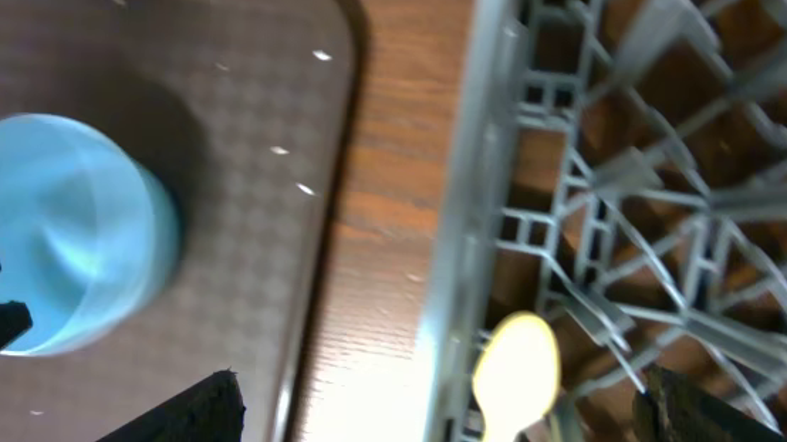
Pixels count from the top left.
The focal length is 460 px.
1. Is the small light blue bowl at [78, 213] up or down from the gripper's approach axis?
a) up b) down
b) down
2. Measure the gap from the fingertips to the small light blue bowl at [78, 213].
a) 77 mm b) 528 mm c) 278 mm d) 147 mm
c) 278 mm
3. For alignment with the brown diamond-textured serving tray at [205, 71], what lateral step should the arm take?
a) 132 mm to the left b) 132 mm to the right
a) 132 mm to the left
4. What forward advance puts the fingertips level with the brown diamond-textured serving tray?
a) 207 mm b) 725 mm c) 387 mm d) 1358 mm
a) 207 mm
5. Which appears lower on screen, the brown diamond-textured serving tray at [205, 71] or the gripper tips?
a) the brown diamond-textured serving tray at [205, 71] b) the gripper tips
b) the gripper tips
